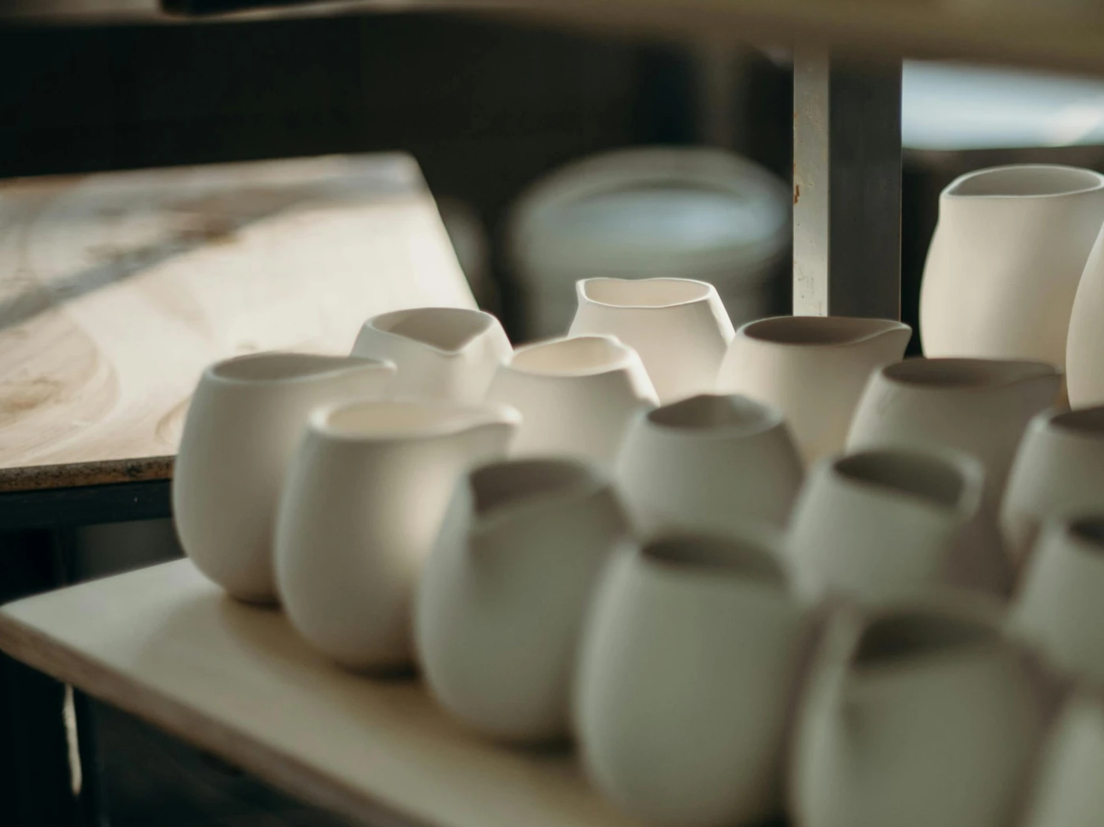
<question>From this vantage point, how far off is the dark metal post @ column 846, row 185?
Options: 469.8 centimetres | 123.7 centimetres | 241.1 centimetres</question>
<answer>123.7 centimetres</answer>
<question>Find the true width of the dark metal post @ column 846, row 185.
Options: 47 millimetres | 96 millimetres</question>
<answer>47 millimetres</answer>
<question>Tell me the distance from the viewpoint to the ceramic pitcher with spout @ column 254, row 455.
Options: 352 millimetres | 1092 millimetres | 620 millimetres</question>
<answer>1092 millimetres</answer>
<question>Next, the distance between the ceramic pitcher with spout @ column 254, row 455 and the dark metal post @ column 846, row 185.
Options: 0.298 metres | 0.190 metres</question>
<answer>0.298 metres</answer>
